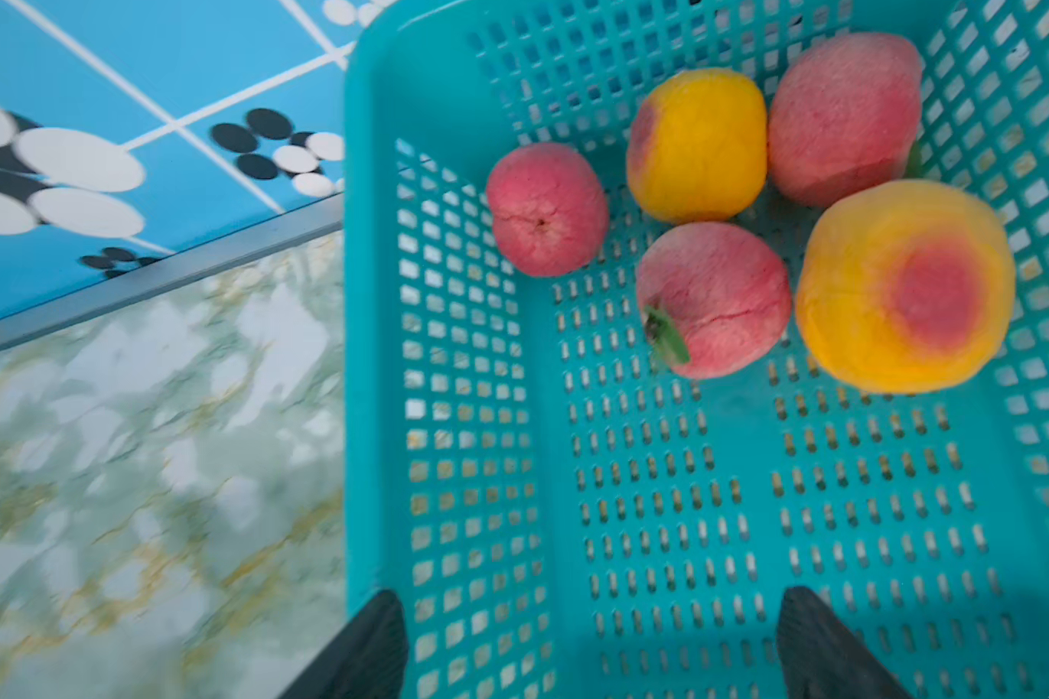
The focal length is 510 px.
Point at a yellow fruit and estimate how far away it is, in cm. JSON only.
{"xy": [698, 130], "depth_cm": 21.4}
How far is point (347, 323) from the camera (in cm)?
18.3
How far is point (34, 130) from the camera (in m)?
0.284
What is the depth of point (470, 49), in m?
0.220
